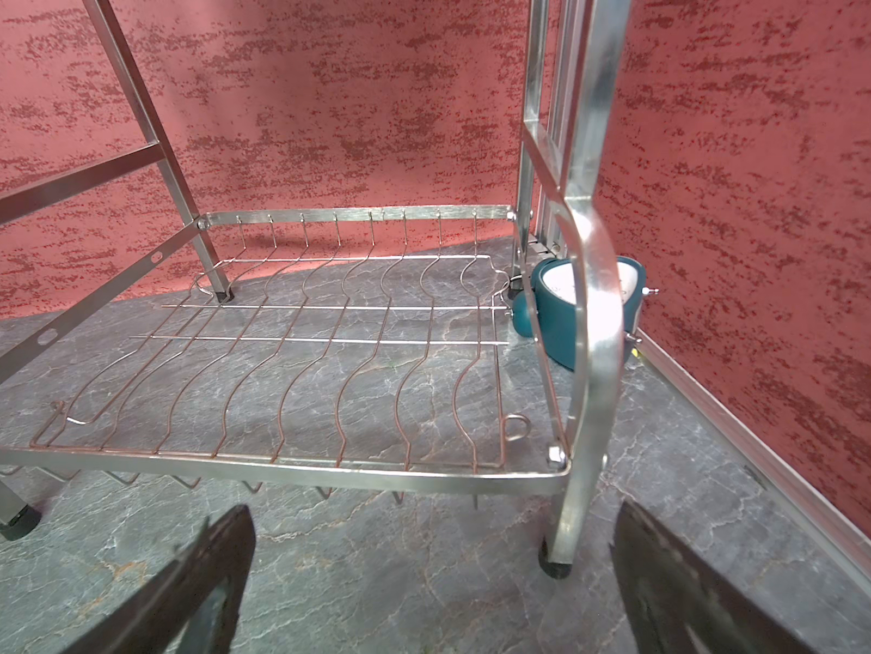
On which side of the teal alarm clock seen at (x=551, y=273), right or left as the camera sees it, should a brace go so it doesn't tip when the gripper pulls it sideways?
left
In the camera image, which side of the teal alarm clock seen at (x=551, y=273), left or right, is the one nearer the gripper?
left
